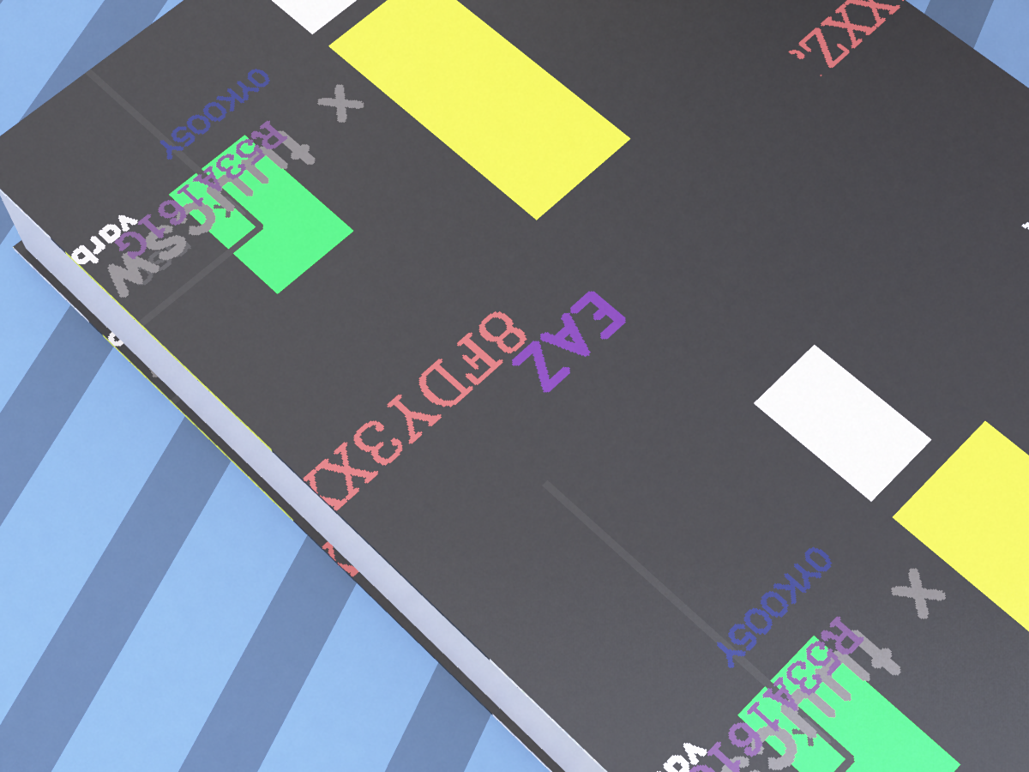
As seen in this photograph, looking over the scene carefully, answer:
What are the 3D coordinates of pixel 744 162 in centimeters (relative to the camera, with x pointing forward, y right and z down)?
(29.6, 3.9, -3.8)

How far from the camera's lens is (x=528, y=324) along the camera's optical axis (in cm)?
28.2

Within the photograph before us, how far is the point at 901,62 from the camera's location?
0.305m

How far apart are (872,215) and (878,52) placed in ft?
0.111

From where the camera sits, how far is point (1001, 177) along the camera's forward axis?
0.965 feet

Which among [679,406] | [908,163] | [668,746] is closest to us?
[668,746]

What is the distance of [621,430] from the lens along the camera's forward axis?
0.273m

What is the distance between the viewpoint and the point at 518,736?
0.281 metres

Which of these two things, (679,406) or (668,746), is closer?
(668,746)

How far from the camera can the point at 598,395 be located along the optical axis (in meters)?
0.276

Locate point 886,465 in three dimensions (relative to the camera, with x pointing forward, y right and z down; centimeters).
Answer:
(27.1, 5.7, 1.2)

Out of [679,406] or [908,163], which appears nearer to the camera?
[679,406]

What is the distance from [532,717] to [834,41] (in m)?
0.129

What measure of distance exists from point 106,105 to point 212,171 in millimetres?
24

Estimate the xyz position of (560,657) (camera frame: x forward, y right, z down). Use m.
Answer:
(0.257, 0.007, 0.040)

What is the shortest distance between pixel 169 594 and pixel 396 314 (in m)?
0.061

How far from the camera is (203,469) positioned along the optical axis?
0.303 meters

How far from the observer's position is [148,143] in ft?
0.978

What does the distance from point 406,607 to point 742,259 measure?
0.079 metres

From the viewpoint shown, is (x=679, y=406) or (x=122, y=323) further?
(x=122, y=323)

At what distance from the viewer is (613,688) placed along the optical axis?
0.255m

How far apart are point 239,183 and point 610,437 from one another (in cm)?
7.7

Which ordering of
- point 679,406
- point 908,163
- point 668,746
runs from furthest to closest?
point 908,163 → point 679,406 → point 668,746
